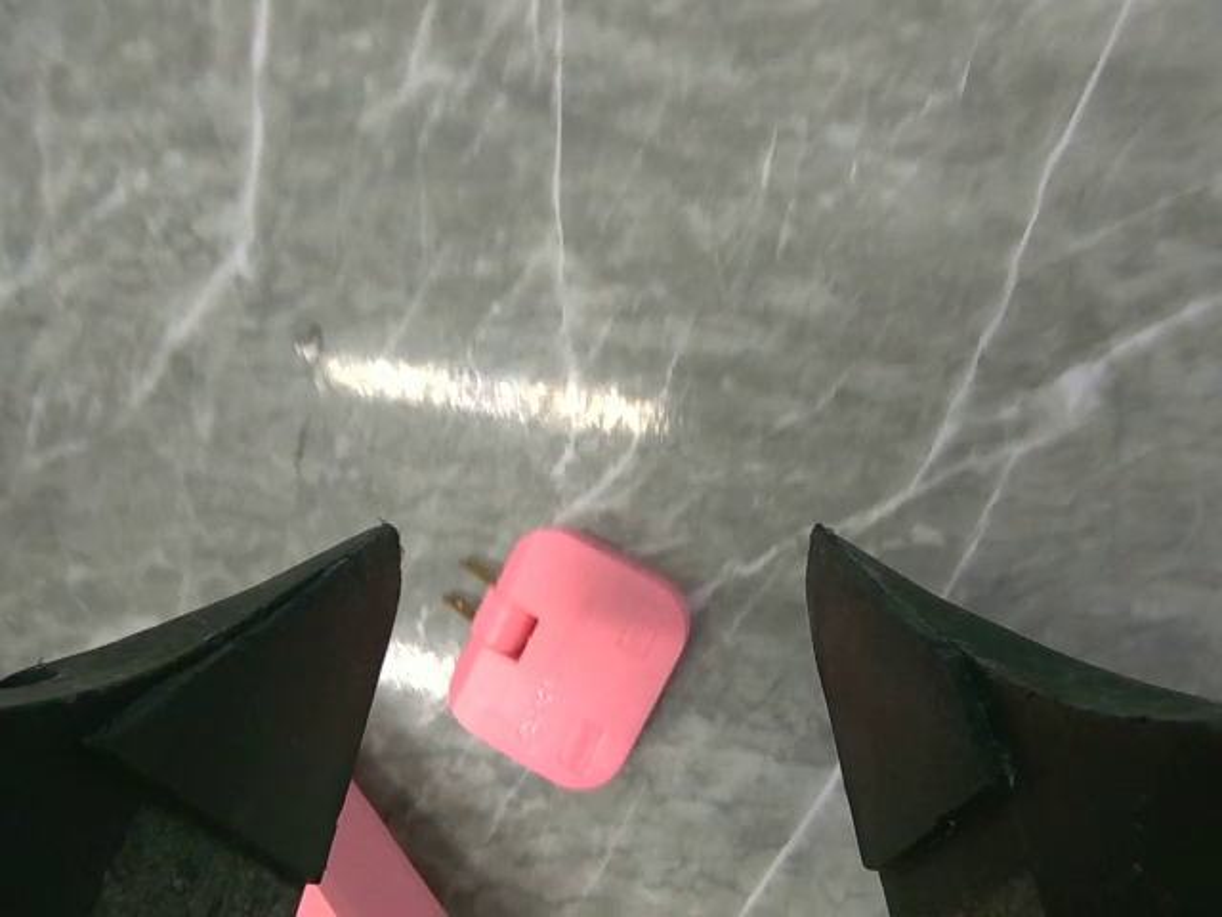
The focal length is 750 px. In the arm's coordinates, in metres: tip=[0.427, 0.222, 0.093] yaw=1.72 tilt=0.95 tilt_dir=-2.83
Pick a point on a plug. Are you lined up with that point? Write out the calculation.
Plug: at (569, 656)
Going straight down, the gripper lands at: (666, 531)
Error right in the image ~ -0.025 m
Error up in the image ~ -0.035 m
Image right, in the arm's axes = (cos(yaw), sin(yaw)) = (cos(1.72), sin(1.72)) = (-0.149, 0.989)
Image up, in the arm's axes = (-sin(yaw), cos(yaw)) = (-0.989, -0.149)
Move = error right * image right + error up * image up = -0.025 * (-0.149, 0.989) + (-0.035) * (-0.989, -0.149) = (0.038, -0.020) m
New position = tip + move = (0.427, 0.222) + (0.038, -0.020) = (0.465, 0.202) m
Length of the move = sqrt(0.038**2 + (-0.020)**2) = 0.043 m
Lined up (within 0.02 m)? 0.043 >= 0.02, so no
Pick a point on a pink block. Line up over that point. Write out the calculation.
Pink block: at (373, 870)
Going straight down, the gripper lands at: (666, 531)
Error right in the image ~ -0.079 m
Error up in the image ~ -0.094 m
Image right, in the arm's axes = (cos(yaw), sin(yaw)) = (cos(1.72), sin(1.72)) = (-0.149, 0.989)
Image up, in the arm's axes = (-sin(yaw), cos(yaw)) = (-0.989, -0.149)
Move = error right * image right + error up * image up = -0.079 * (-0.149, 0.989) + (-0.094) * (-0.989, -0.149) = (0.105, -0.064) m
New position = tip + move = (0.427, 0.222) + (0.105, -0.064) = (0.532, 0.158) m
Length of the move = sqrt(0.105**2 + (-0.064)**2) = 0.123 m
Lined up already (within 0.02 m)? 0.123 >= 0.02, so no
